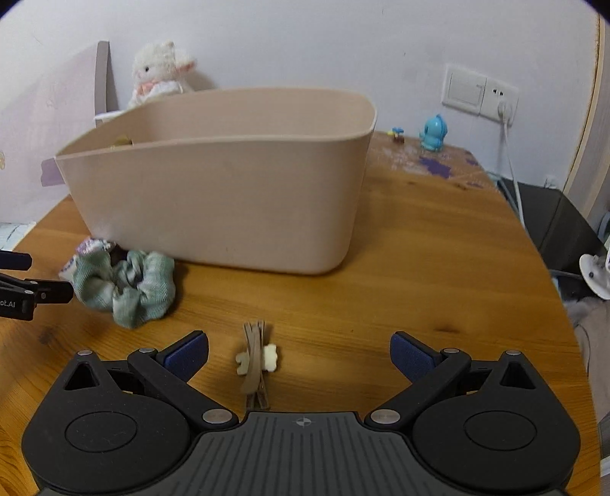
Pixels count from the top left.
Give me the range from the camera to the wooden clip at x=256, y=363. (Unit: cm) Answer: 17.2 centimetres
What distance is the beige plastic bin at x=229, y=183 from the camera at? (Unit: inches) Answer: 6.5 inches
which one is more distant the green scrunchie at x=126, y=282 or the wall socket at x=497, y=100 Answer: the wall socket
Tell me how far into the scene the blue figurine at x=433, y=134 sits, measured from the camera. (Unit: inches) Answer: 17.6 inches
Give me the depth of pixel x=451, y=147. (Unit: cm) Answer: 50.1 centimetres
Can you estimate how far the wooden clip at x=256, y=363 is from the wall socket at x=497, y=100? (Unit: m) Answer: 0.635 metres
